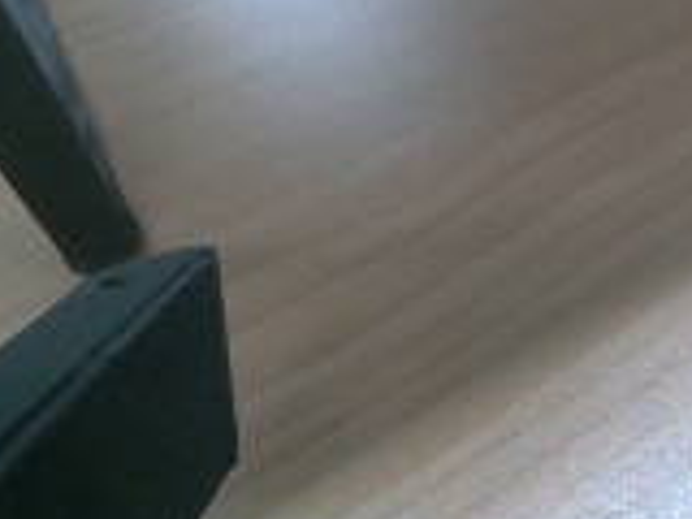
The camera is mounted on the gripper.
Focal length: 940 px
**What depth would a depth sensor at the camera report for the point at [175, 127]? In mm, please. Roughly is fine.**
Approx. 213 millimetres.

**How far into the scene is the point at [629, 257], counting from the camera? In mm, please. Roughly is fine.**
Approx. 162 millimetres.

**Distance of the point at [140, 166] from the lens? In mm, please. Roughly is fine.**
Approx. 207 millimetres.

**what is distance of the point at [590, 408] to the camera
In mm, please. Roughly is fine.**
Approx. 145 millimetres.

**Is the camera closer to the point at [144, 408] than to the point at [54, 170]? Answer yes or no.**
Yes.

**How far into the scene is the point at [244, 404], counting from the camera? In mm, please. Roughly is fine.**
Approx. 163 millimetres.

